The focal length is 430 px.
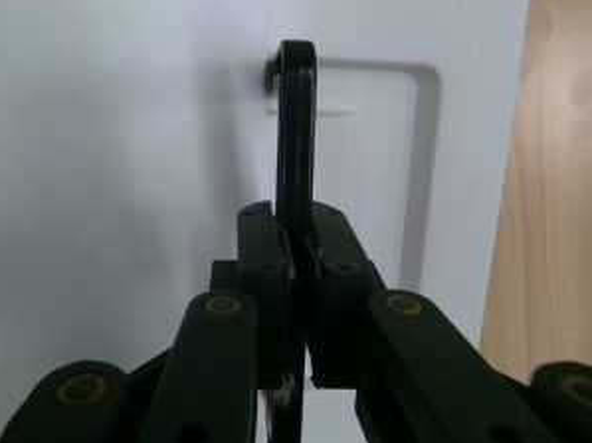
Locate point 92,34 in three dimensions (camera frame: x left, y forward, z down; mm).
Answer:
(69, 138, -64)

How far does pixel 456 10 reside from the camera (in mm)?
182

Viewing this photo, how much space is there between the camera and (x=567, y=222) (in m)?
0.23

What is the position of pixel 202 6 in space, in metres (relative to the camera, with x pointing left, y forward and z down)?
(0.033, 0.148, -0.076)

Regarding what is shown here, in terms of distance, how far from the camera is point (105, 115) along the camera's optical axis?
14.5 cm

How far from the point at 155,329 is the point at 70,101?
9.2cm

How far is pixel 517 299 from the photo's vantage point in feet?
0.75

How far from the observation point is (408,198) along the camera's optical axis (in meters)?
0.20

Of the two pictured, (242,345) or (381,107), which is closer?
(242,345)

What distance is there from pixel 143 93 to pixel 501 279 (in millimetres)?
187

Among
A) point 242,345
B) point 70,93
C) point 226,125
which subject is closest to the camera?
point 242,345

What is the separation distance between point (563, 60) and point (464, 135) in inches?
2.36

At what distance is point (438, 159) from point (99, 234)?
0.14 m

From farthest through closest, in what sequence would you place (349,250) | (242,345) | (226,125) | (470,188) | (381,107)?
(470,188) > (381,107) > (226,125) > (349,250) > (242,345)

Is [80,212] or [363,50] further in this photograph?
[363,50]

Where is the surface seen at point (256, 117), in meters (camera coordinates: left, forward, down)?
(0.015, 0.164, -0.040)

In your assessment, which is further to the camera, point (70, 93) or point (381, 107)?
point (381, 107)

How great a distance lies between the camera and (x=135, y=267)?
161 mm

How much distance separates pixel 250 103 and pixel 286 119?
77 mm

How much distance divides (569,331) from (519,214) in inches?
3.11

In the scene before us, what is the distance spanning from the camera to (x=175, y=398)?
0.05m

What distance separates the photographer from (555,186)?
221 millimetres

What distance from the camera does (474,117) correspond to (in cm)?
19.6
